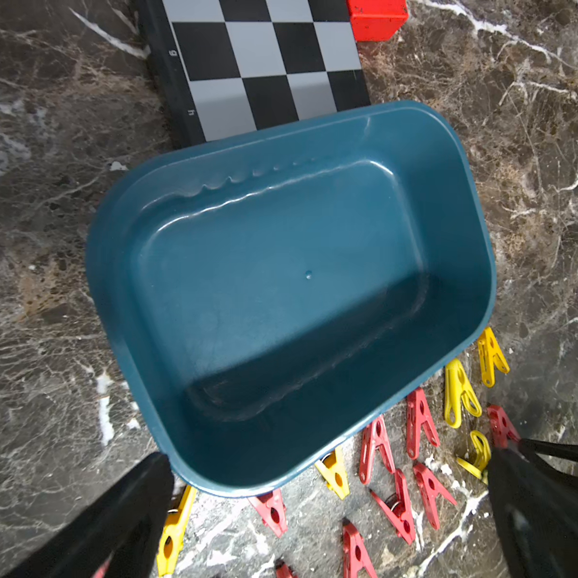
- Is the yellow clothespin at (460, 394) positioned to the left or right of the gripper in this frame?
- Right.
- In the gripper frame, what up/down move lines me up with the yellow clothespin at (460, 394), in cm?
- 13.4 cm down.
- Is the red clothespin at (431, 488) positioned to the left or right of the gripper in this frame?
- Right.
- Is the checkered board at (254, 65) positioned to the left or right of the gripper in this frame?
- Left.
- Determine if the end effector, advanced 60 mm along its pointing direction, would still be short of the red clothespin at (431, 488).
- Yes.
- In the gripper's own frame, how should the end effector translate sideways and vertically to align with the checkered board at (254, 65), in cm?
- 4.5 cm left and 10.9 cm up.
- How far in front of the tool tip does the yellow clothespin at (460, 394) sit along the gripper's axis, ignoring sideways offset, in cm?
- 16.0 cm.
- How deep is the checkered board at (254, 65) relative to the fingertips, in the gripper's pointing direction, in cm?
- 18.1 cm.
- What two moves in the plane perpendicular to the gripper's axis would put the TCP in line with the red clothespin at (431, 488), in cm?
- 9.4 cm right and 19.6 cm down.
